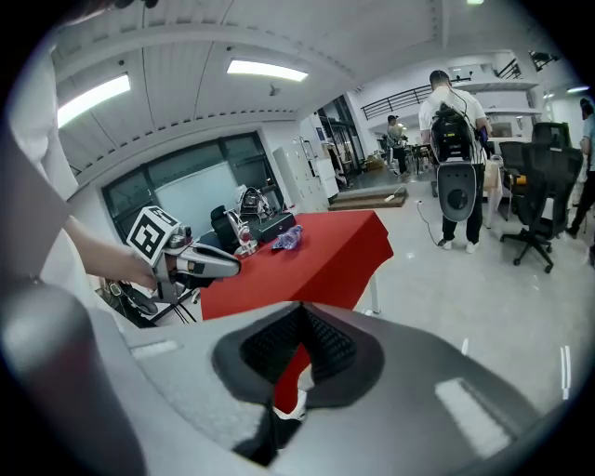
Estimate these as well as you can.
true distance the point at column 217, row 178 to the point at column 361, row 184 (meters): 3.7
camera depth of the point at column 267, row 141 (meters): 2.9
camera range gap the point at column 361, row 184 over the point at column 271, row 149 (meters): 0.9
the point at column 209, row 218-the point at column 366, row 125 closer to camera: point at column 209, row 218
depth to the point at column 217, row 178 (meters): 2.6
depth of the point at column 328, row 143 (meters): 3.8
